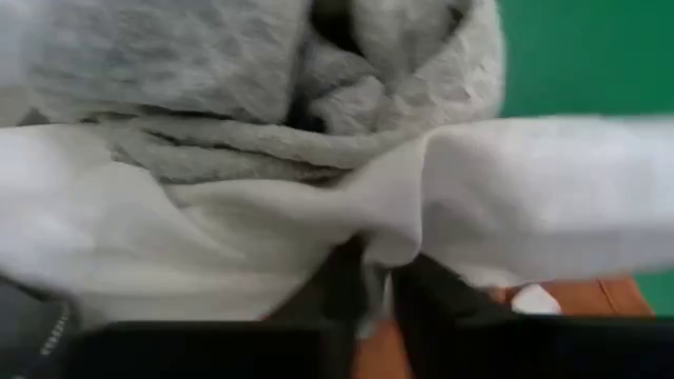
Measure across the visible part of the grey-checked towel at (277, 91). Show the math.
True span ≈ 12.7 cm
Endpoints: (32, 91), (501, 91)
Apparent span = 501 - 32 = 469 px
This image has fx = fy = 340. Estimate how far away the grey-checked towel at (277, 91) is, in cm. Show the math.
Distance = focal length * true span / apparent span = 340 * 12.7 / 469 = 9.2 cm
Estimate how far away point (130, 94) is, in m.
0.090
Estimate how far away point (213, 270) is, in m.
0.098
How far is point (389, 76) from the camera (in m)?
0.092
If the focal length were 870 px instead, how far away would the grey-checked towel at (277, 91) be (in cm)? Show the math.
Distance = focal length * true span / apparent span = 870 * 12.7 / 469 = 23.6 cm
